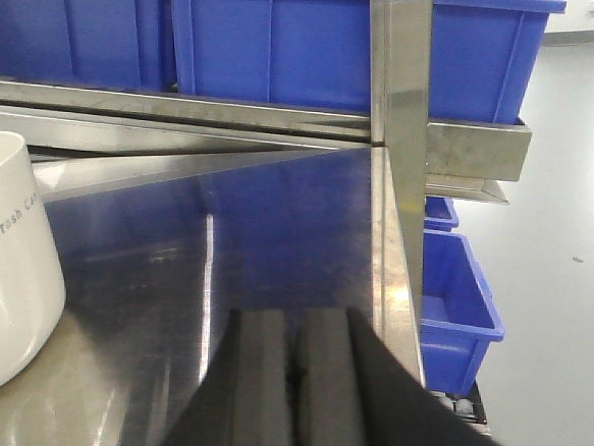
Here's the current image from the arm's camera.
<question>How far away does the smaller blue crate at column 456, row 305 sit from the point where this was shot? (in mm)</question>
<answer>1163 millimetres</answer>
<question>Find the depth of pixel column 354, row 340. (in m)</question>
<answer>0.100 metres</answer>
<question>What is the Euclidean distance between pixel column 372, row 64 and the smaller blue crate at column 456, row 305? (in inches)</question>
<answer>30.0 inches</answer>
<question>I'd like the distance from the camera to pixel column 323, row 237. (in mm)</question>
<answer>409 millimetres</answer>
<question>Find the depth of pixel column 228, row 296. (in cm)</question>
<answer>34.5 centimetres</answer>
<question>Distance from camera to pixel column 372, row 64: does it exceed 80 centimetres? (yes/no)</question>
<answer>no</answer>
